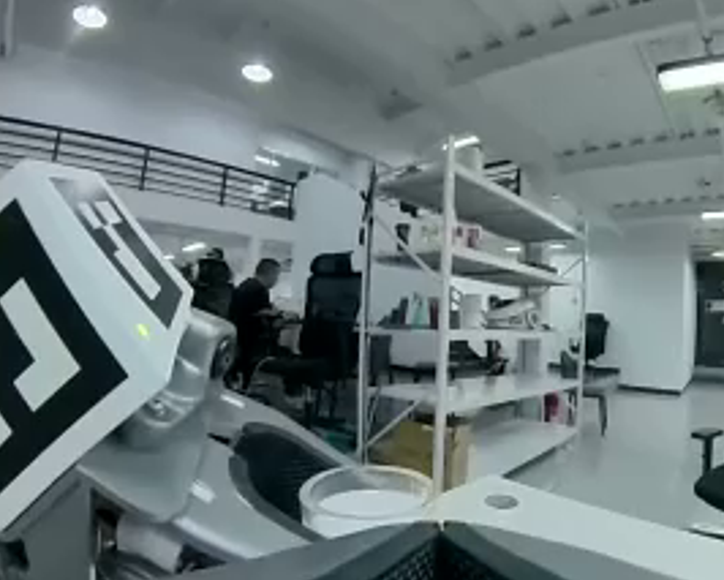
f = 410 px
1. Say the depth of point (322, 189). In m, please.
6.124m.
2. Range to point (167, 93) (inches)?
205.3in.
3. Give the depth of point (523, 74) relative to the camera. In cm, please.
200.6cm.
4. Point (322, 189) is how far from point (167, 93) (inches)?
98.0in.
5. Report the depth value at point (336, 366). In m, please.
1.803m.
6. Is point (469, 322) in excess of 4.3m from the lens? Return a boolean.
False
